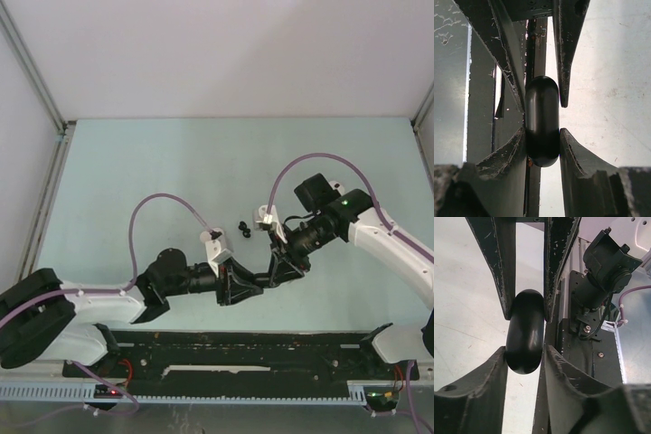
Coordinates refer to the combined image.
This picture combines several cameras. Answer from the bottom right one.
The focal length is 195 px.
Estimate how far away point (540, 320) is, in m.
0.135
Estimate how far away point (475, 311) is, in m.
0.334
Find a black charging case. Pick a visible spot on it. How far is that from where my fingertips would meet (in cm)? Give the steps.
Where the fingertips would meet: pixel (524, 349), depth ≈ 14.9 cm
Black charging case: pixel (525, 331), depth ≈ 12.6 cm
Forward = object depth - fingertip depth = 12.6 - 14.9 = -2.3 cm
Right of the fingertips ≈ 0.1 cm
Down from the fingertips ≈ -1.4 cm
Total distance = √(forward² + right² + down²) = √((-2.3)² + 0.1² + (-1.4)²) = 2.7 cm
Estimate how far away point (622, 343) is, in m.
0.402
